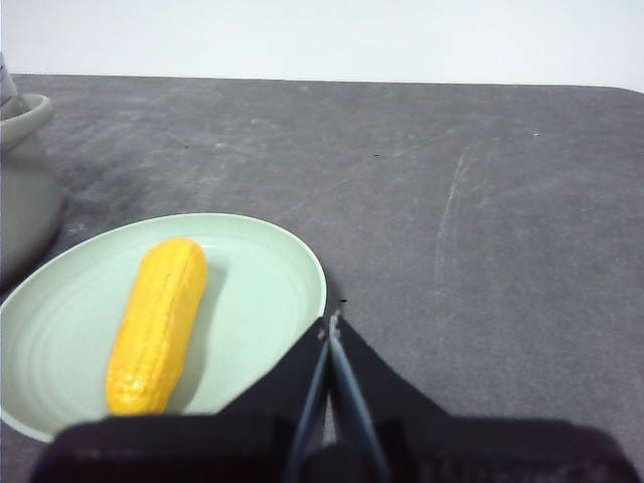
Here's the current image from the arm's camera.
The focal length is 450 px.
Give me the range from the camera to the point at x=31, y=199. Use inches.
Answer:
12.6in
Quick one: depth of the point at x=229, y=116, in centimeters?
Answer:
62.8cm
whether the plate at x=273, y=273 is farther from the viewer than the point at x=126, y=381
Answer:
yes
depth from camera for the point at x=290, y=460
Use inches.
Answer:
2.8in
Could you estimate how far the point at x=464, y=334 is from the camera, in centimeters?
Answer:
28.9cm
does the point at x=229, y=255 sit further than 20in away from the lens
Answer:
no
